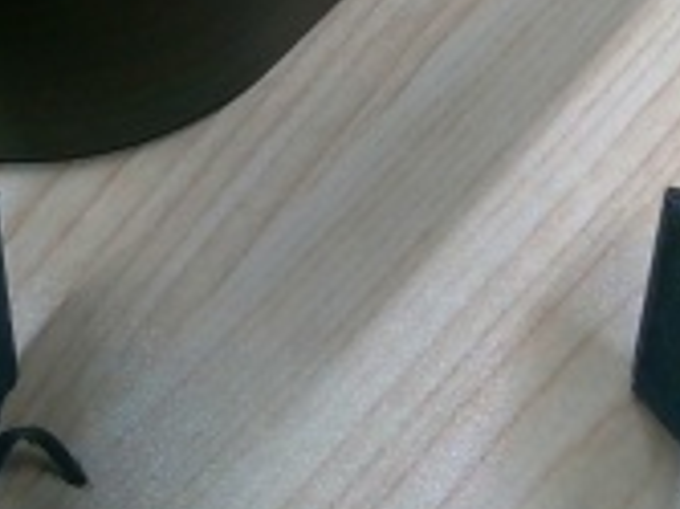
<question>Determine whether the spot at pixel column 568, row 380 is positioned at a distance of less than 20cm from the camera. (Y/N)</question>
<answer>Y</answer>
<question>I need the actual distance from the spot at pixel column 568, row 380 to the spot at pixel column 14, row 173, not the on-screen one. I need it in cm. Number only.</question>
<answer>7.2</answer>
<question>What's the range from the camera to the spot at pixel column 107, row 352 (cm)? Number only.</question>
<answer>10.1</answer>
